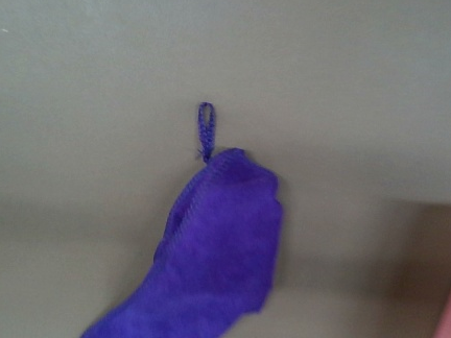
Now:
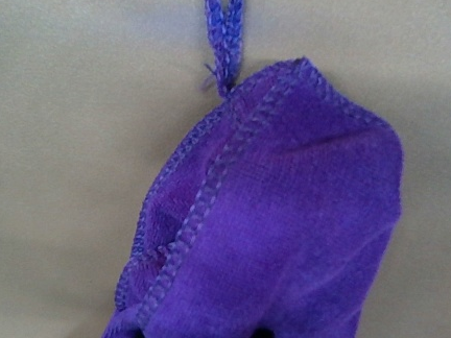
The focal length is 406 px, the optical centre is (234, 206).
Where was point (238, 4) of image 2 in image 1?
[212, 125]
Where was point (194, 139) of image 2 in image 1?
[193, 180]
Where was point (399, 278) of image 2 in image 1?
[293, 247]
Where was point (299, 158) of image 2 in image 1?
[233, 188]
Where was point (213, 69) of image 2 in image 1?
[201, 151]
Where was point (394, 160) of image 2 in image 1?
[274, 189]
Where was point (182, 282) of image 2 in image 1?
[187, 237]
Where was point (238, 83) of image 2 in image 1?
[211, 156]
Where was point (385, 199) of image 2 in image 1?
[270, 205]
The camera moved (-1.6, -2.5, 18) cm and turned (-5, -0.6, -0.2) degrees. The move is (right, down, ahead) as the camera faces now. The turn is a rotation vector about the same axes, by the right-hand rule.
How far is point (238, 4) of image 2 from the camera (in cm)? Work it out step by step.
Match in image 1: (212, 125)
Lens distortion: small
With the camera's turn undone = (212, 125) rotated by (5, 0.6, 0.2) degrees = (216, 87)
Shift in y = 87 − 4 = 83 px
Pixels from centre = 87 − 206 = -119 px
Depth = (focal length × move down − pixels from centre × move ahead) / shift = (406 × (-2.5) − (-119) × 18) / 83 = (-1015 − (-2142)) / 83 = 1127 / 83 = 13.6 cm
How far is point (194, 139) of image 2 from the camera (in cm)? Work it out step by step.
Match in image 1: (193, 180)
Lens distortion: small
With the camera's turn undone = (193, 180) rotated by (5, 0.6, 0.2) degrees = (197, 144)
Shift in y = 144 − 139 = 5 px, too small to triangulate
Depth by eye ≈ 14.2 cm
